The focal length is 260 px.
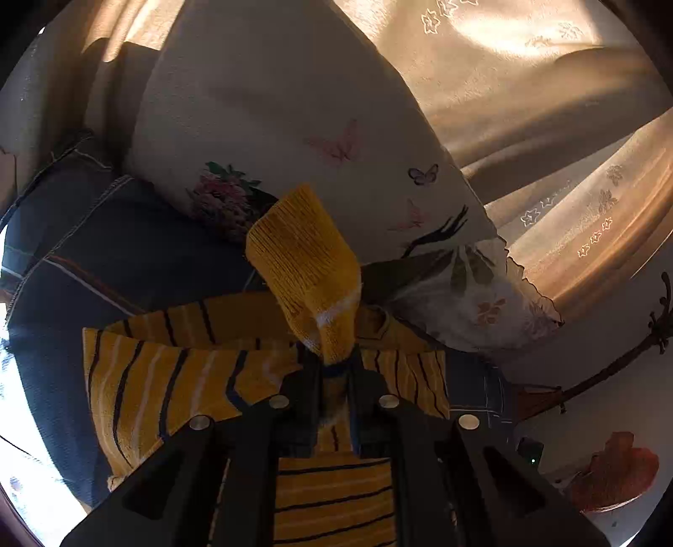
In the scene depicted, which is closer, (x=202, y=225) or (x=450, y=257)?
(x=202, y=225)

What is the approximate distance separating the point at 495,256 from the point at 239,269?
0.38 metres

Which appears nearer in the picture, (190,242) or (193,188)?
(193,188)

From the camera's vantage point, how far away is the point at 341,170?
0.19 m

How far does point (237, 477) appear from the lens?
44 mm

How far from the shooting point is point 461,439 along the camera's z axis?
5.5 centimetres

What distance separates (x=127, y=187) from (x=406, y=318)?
20.06 inches

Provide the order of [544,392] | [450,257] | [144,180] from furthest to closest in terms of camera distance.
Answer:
[544,392]
[450,257]
[144,180]

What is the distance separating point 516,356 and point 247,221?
2.870ft

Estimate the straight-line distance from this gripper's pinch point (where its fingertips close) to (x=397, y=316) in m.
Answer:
0.39

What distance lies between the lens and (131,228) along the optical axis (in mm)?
210

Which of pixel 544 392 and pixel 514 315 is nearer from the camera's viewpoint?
pixel 514 315

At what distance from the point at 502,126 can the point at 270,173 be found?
285 millimetres

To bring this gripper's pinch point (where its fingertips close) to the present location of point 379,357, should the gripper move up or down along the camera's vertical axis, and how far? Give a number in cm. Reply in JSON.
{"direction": "down", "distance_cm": 6.8}

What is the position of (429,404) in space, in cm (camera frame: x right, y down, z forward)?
(15.3, 19.7, 36.5)

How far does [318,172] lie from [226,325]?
6.77 inches

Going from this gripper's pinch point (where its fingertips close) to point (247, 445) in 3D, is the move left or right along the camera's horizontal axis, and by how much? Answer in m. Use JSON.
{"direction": "left", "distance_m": 0.022}

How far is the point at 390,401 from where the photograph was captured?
7.5 cm

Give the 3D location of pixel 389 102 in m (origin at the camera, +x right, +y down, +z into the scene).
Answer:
(0.041, -0.137, 0.159)

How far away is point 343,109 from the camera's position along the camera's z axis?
15.6cm

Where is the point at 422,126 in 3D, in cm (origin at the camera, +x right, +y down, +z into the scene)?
(7.2, -12.8, 17.5)

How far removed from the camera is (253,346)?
24.8cm

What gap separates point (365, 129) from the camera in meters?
0.17

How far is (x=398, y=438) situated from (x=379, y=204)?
19.5cm

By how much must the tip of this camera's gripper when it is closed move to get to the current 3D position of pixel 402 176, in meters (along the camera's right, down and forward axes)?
(0.056, -0.123, 0.068)

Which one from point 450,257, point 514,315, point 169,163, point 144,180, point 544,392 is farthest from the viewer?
point 544,392

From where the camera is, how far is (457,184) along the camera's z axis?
0.701 ft
